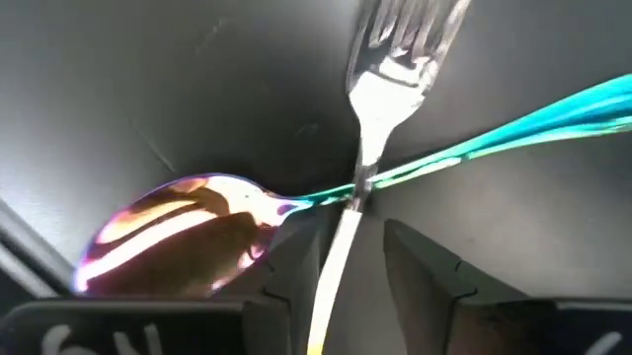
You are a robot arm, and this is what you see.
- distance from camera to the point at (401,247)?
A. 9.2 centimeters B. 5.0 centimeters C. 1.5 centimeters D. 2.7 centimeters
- A
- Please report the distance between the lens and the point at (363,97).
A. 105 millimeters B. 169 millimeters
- A
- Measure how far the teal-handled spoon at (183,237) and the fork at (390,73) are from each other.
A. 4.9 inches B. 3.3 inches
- B
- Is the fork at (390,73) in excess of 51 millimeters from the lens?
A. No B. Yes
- B
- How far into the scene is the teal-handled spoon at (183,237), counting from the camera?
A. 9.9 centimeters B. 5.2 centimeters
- A
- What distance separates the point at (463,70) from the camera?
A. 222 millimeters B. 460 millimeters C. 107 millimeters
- C
